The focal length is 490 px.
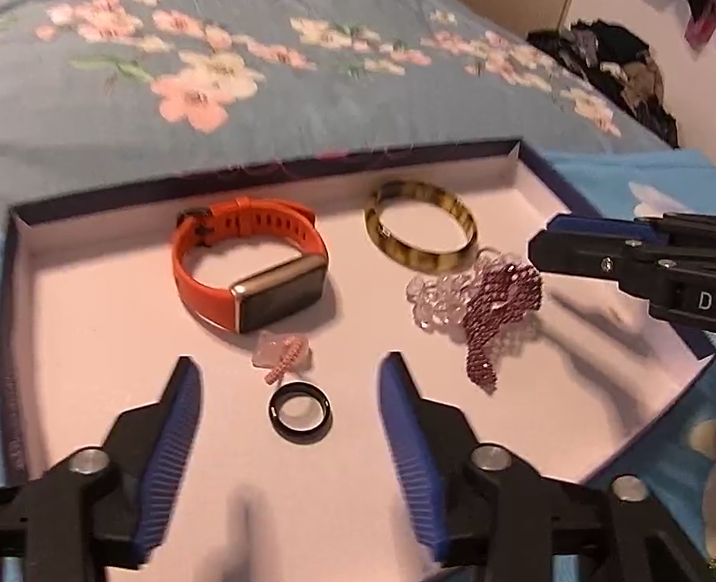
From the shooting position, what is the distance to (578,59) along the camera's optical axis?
141.1cm

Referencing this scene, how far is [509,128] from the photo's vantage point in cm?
55.4

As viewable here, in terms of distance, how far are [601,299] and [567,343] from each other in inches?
1.93

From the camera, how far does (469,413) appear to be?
189mm

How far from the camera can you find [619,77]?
1329 millimetres

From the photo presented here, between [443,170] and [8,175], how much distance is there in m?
0.32

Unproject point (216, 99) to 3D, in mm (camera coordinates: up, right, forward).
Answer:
(176, -127, 409)

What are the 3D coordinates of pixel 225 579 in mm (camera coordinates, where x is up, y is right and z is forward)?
(-91, -37, 128)

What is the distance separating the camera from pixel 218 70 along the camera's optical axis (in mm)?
445

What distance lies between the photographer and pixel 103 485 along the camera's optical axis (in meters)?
0.07

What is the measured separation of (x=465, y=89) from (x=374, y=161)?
441mm

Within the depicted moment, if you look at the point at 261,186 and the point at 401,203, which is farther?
the point at 401,203

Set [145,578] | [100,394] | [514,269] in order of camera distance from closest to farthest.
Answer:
[145,578] → [100,394] → [514,269]

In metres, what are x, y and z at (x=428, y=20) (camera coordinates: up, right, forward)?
(0.532, 0.157, 0.861)

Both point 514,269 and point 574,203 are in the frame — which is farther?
point 574,203

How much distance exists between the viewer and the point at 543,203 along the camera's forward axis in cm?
29.1

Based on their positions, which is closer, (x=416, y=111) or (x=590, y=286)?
(x=590, y=286)

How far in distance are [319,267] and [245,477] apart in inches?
3.34

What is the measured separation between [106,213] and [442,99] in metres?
0.48

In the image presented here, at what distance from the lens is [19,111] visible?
0.32 metres

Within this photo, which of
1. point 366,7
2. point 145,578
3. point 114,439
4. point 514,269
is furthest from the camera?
point 366,7

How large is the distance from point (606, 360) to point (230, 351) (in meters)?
0.18

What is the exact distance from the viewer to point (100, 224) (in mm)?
193
